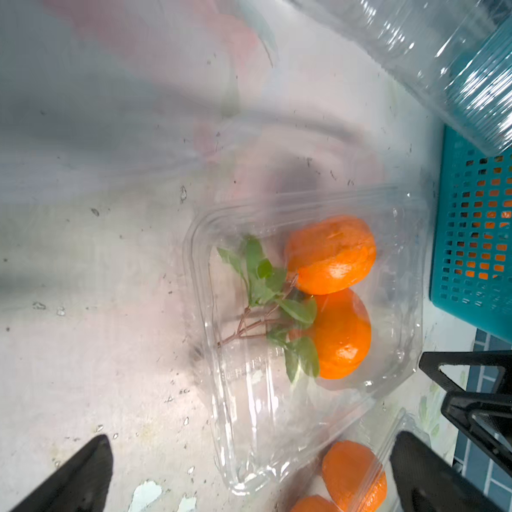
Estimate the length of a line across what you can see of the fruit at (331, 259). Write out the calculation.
Actual size ≈ 5.3 cm
Edges: (318, 222), (342, 289)
Apparent size = sqrt((342 - 318)^2 + (289 - 222)^2) = 71 px
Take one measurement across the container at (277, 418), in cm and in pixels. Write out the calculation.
Actual size ≈ 23.3 cm
Edges: (303, 192), (321, 449)
Apparent size = sqrt((321 - 303)^2 + (449 - 192)^2) = 258 px
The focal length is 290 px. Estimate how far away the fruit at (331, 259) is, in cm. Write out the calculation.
Distance = focal length * actual size / apparent size = 290 * 5.3 / 71 = 21.6 cm
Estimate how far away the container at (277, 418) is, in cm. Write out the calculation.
Distance = focal length * actual size / apparent size = 290 * 23.3 / 258 = 26.2 cm
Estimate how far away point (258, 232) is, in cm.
20.0
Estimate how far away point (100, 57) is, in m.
0.132
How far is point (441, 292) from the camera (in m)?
0.374
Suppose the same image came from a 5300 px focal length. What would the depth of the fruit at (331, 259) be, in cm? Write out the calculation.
Distance = focal length * actual size / apparent size = 5300 * 5.3 / 71 = 395.6 cm
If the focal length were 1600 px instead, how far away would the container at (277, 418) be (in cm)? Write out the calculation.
Distance = focal length * actual size / apparent size = 1600 * 23.3 / 258 = 144.5 cm
